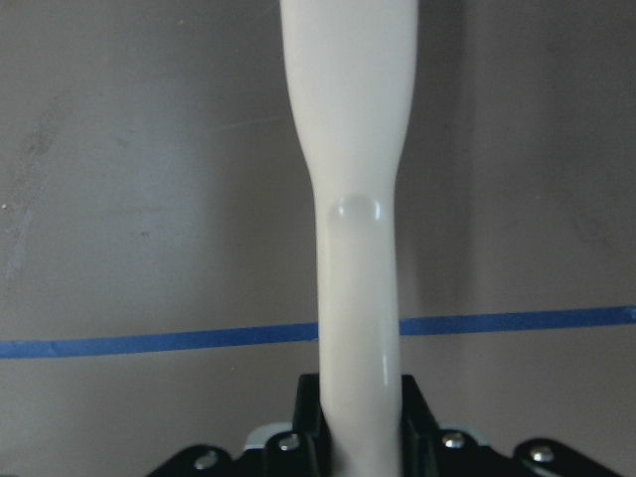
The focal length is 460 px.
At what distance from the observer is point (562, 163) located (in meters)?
0.21

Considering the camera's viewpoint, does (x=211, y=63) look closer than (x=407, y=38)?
No

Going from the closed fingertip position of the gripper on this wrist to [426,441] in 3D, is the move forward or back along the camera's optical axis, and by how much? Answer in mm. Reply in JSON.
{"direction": "back", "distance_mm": 44}

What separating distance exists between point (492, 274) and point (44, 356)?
243 mm

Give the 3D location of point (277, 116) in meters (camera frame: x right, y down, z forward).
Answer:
(-0.020, -0.055, 0.211)

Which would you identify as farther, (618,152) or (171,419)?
(171,419)

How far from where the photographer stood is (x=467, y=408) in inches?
9.69

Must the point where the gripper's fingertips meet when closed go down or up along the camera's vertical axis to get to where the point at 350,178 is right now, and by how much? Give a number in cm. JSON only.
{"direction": "up", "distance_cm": 7.7}

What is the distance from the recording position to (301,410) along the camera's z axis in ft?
0.43

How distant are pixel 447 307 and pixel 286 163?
0.11 metres

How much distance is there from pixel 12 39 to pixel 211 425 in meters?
0.22

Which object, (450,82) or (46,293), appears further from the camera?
(46,293)

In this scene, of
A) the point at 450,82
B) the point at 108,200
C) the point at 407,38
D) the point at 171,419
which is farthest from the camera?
the point at 171,419

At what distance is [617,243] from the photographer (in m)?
0.22

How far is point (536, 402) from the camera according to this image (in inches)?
9.59

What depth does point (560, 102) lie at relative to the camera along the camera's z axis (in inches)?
7.95

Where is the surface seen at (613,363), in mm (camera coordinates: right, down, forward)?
(149, 64, 235)

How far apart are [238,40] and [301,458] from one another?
17.2cm

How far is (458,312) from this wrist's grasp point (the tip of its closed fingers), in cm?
9.3

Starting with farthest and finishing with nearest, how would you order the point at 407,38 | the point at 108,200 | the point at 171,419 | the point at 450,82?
the point at 171,419
the point at 108,200
the point at 450,82
the point at 407,38

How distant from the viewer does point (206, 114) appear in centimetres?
21.3

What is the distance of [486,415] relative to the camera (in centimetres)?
24.7

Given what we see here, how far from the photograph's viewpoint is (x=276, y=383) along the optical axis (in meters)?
0.25

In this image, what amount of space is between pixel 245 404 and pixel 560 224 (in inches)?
7.39

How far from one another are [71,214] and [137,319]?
6.3 centimetres

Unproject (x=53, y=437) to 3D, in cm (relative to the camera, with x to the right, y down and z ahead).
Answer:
(-15.8, 11.7, 26.8)

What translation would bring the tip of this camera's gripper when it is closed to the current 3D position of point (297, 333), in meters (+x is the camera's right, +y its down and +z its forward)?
(-0.025, -0.008, 0.080)
